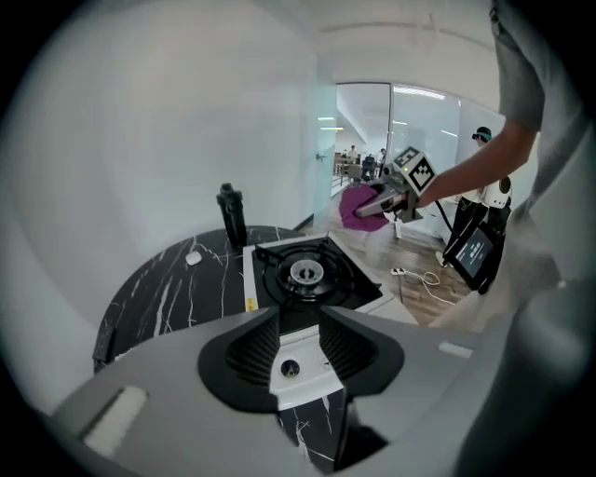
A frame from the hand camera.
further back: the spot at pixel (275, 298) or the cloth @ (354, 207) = The cloth @ (354, 207).
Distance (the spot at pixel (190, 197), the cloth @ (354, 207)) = 81.8 centimeters.
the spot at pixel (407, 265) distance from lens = 157.1 centimeters.
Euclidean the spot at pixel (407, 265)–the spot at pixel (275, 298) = 204.3 centimeters.
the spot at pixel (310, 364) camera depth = 13.1 centimeters.
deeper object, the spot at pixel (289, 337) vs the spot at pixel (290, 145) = The spot at pixel (290, 145).
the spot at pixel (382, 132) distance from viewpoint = 231.8 centimeters.
